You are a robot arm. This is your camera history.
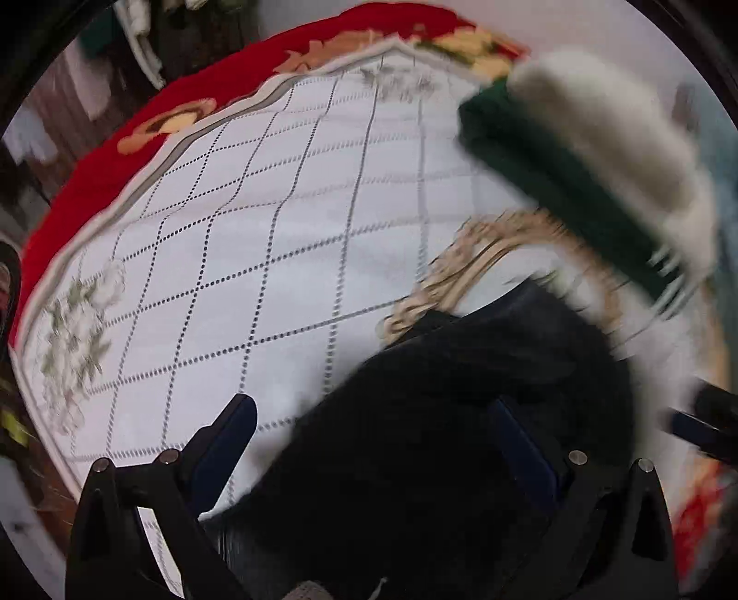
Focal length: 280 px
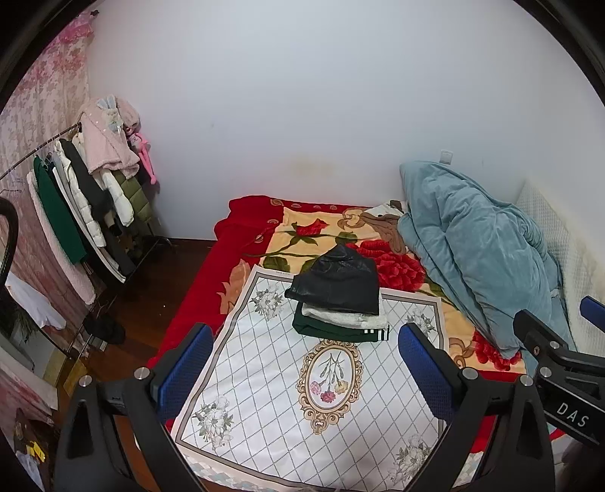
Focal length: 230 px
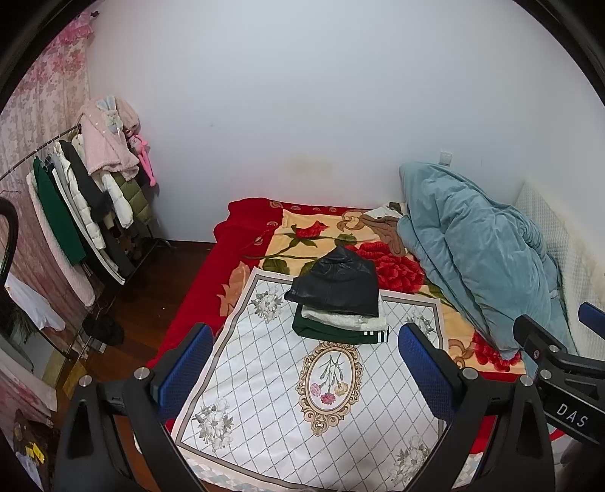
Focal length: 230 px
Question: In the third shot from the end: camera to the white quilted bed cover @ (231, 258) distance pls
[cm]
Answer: 19.1cm

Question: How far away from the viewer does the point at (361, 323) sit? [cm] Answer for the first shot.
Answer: 18.6cm

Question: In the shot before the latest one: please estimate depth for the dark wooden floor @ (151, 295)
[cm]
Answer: 141.1cm

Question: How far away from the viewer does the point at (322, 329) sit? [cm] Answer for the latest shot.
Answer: 75.2cm

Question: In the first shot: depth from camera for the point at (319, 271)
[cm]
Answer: 19.4cm

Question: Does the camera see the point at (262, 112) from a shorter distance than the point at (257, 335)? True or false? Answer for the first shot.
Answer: False

